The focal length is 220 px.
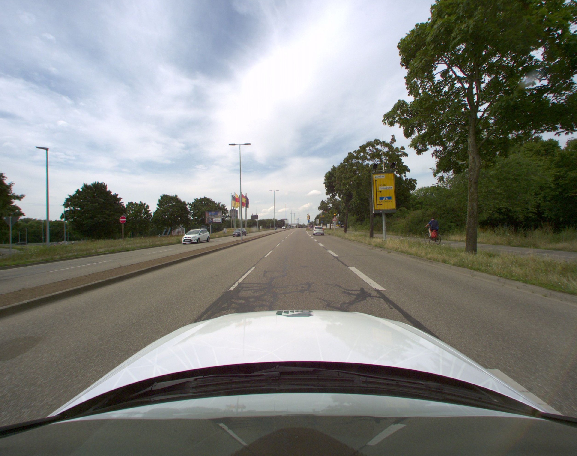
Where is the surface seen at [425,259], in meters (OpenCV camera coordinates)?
(5.72, 1.28, 9.30)

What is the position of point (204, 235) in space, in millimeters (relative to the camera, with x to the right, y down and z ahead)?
(-10016, 924, 26718)

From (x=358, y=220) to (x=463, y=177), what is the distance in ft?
102

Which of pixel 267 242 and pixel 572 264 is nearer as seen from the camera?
pixel 572 264

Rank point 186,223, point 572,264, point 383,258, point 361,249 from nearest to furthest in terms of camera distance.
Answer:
point 572,264
point 383,258
point 361,249
point 186,223

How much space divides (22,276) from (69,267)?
5.99 ft

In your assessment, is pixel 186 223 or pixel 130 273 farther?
pixel 186 223

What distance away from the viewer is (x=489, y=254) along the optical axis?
8754 millimetres

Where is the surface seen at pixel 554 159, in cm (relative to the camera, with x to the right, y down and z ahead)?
(2539, -648, 2095)

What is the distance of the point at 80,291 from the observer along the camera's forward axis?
5.45 meters

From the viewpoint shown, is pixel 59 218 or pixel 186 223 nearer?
pixel 59 218

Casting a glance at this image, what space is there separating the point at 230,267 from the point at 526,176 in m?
25.9

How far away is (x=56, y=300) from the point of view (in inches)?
193

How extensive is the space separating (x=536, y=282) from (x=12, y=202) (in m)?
43.1

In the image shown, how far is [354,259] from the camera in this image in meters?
10.4

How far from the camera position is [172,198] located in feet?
237

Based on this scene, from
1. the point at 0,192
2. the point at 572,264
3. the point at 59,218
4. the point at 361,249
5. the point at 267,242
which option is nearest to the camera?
the point at 572,264

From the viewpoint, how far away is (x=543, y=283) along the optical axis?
16.3 feet

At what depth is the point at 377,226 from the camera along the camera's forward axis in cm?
3604

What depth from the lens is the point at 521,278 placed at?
5435 mm

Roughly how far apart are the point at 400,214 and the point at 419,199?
43316mm

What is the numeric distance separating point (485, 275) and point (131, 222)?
262 ft

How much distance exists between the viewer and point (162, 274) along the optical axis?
25.3ft
